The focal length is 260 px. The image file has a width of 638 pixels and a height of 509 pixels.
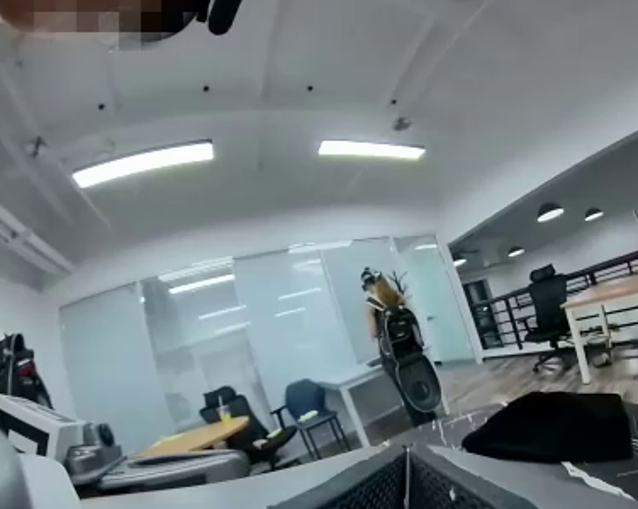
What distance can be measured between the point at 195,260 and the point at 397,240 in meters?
2.75

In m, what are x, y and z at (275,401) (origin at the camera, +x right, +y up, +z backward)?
(-0.560, -1.563, -2.612)

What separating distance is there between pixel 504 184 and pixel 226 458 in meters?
3.75

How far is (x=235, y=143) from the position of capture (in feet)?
10.30

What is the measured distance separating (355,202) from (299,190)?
2.644 ft

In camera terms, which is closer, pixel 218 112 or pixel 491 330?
pixel 218 112

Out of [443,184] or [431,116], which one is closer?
[431,116]

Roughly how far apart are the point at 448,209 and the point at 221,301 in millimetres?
3506

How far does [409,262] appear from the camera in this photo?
3813 millimetres

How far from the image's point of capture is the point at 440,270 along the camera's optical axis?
380.9 cm

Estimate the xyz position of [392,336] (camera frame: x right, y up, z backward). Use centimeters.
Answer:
(49.0, -55.8, -164.6)

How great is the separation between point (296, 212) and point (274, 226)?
351 mm

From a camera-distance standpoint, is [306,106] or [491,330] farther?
[491,330]

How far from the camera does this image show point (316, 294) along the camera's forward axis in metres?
3.23

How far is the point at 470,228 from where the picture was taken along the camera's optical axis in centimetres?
344.6

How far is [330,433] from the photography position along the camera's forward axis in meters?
2.41

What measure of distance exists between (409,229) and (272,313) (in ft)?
7.69

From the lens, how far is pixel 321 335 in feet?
9.89

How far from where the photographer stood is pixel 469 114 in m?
3.10

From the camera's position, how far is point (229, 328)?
2925mm

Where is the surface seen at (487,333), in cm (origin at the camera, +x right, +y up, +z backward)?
(272.7, -121.8, -343.3)
